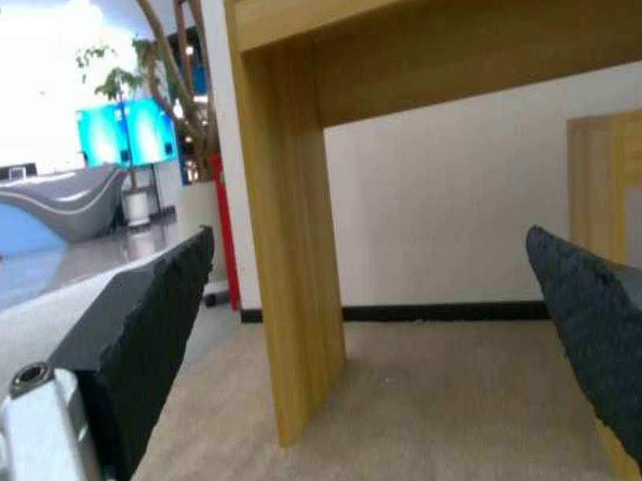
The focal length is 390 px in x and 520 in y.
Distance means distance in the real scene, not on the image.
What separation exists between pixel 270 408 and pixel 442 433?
0.453 m

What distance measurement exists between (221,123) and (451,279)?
992 mm

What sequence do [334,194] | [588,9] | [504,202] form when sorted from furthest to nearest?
1. [334,194]
2. [504,202]
3. [588,9]

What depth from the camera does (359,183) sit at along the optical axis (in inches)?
53.91

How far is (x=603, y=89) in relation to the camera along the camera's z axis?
103.5 centimetres

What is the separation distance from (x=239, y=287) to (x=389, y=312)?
64.9 cm

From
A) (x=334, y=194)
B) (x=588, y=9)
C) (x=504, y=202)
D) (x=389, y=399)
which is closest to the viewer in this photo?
(x=588, y=9)

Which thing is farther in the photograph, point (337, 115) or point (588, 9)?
point (337, 115)

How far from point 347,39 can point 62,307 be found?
2.367 metres

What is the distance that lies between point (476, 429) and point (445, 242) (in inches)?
22.51

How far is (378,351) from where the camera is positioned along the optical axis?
1.181m

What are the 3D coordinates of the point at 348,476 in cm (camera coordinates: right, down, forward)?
(5.5, 35.1, 74.6)

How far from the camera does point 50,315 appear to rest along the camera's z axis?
2.348 m

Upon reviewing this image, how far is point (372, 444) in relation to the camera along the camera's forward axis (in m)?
0.813

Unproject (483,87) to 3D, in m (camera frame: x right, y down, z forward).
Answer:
(0.382, -0.270, 0.873)

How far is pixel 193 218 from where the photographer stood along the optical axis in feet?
6.057

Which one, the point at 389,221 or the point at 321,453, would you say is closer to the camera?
the point at 321,453

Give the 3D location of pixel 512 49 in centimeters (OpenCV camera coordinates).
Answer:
(41.7, -31.2, 80.3)

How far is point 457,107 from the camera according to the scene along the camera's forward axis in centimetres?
120.3

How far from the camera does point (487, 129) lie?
1.175 metres

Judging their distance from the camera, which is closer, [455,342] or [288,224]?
[288,224]

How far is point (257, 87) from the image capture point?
807 mm

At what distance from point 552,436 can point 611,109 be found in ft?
2.439
